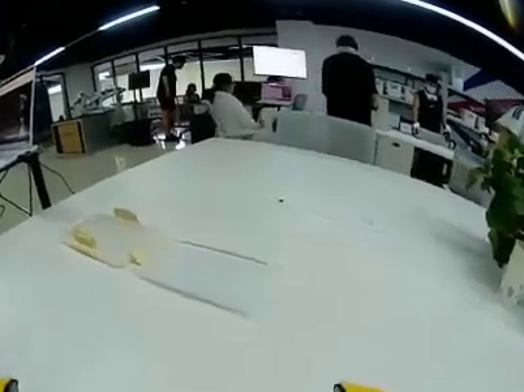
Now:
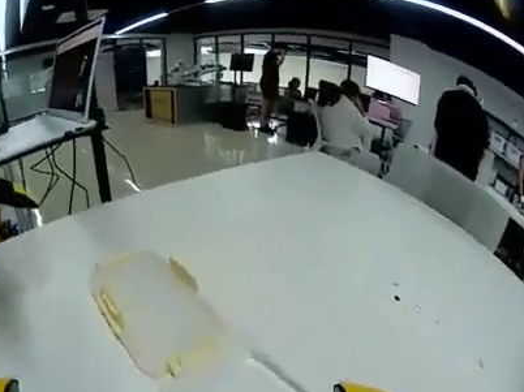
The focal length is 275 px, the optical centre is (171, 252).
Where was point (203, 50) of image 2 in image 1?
[101, 76]
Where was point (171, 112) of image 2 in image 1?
[80, 143]
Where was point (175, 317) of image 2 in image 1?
[126, 238]
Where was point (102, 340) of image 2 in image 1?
[83, 261]
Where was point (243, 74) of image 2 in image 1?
[141, 92]
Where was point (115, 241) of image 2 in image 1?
[72, 218]
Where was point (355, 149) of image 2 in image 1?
[253, 131]
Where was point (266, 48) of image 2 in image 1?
[161, 62]
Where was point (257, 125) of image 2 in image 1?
[162, 137]
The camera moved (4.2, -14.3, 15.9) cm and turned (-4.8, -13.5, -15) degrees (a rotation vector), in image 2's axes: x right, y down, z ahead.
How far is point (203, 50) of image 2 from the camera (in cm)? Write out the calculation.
Same point in image 1: (101, 76)
Lens distortion: too large to triangulate
Estimated depth ≈ 491.7 cm
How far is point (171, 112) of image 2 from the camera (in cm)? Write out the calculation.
Same point in image 1: (80, 143)
Lens distortion: too large to triangulate
Estimated depth ≈ 429.7 cm
